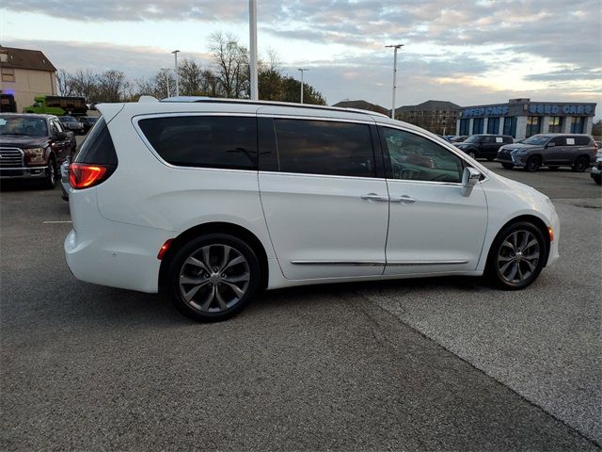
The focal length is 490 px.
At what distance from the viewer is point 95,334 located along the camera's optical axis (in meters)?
3.98

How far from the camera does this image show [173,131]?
4.11 metres

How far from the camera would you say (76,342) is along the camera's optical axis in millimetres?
3832

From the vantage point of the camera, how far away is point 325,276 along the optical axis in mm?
4543

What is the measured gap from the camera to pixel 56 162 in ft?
42.7

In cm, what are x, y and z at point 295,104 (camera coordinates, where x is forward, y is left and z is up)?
(473, 5, 116)

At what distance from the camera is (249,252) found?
421 cm

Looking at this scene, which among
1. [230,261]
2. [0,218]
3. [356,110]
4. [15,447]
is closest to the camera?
[15,447]

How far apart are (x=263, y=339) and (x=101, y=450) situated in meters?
1.58

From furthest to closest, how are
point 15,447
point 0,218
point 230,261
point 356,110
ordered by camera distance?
point 0,218 > point 356,110 > point 230,261 > point 15,447

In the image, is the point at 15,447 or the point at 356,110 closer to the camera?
the point at 15,447

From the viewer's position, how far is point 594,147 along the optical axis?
2448 centimetres

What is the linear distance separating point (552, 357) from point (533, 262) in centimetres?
180

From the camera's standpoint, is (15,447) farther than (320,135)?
No

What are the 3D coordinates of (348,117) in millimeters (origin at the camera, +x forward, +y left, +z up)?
(4660, -448, 1025)

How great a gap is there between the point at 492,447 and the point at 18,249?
6.45 metres

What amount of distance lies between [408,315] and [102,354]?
2581 millimetres

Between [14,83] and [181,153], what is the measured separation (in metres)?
89.3

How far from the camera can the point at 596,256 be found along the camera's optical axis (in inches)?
276

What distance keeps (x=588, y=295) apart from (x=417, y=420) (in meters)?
3.34

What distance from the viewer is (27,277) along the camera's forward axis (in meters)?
5.49

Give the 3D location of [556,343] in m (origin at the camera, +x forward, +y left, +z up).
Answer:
(3.95, -2.04, -0.94)

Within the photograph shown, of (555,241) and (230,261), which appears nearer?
(230,261)
